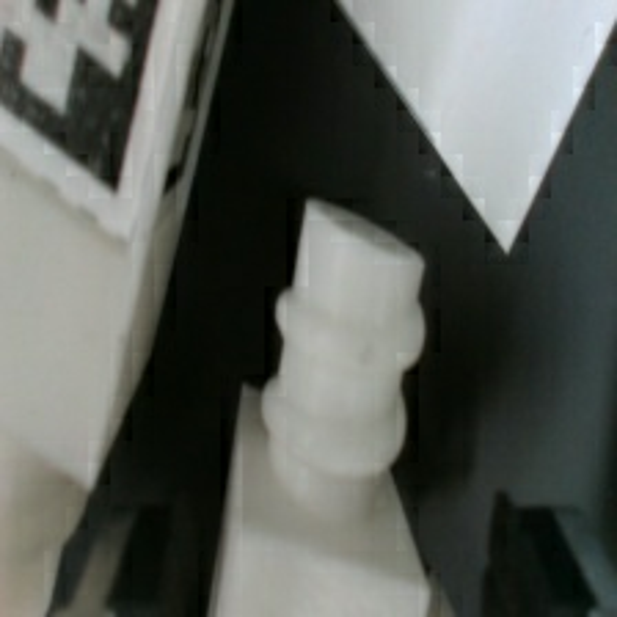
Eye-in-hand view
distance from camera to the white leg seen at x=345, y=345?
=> 6.1 cm.
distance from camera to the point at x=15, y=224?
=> 5.2 cm.
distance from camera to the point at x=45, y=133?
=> 5.0 cm.
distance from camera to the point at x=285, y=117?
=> 8.0 cm.
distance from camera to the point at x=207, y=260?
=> 8.3 cm.
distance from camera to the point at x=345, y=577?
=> 6.1 cm.
